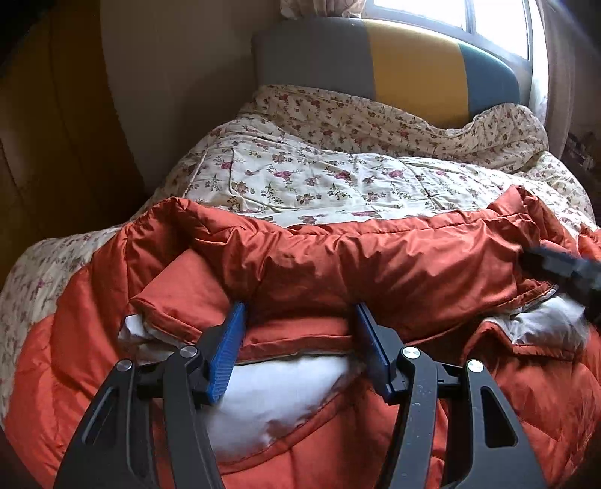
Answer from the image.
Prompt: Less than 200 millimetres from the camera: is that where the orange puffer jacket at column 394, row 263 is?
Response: yes

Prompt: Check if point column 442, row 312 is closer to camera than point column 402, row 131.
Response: yes

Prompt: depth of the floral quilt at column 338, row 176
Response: 378 millimetres

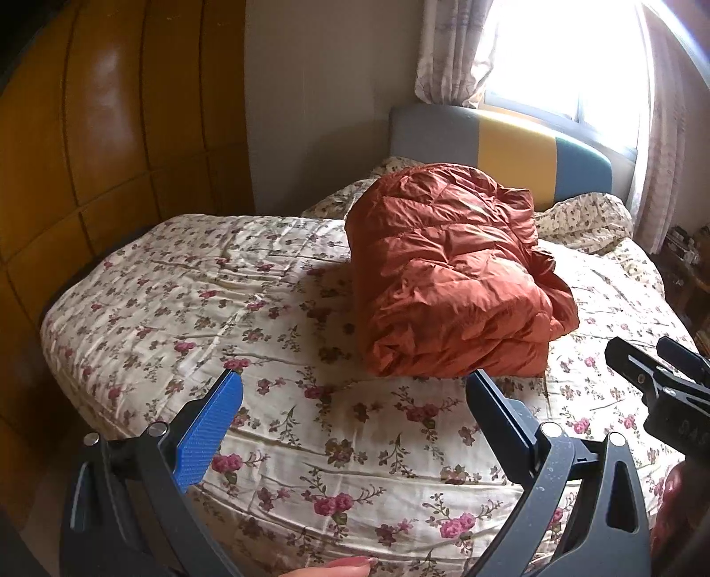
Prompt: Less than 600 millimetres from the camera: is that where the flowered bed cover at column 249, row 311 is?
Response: yes

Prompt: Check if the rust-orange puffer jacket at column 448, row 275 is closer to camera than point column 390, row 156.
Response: yes

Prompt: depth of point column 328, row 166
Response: 1460 millimetres

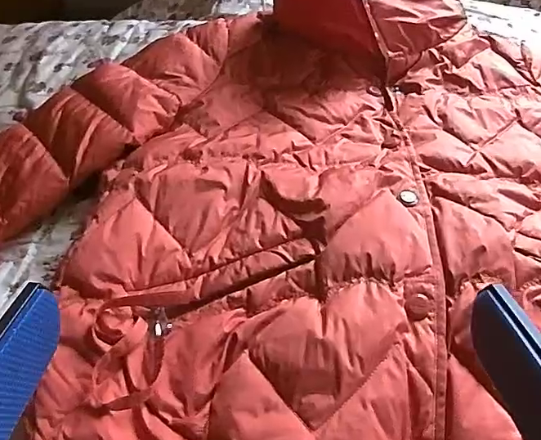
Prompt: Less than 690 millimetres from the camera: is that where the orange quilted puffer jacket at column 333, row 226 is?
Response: yes

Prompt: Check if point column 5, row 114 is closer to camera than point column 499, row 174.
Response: no

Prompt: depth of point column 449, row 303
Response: 287 millimetres

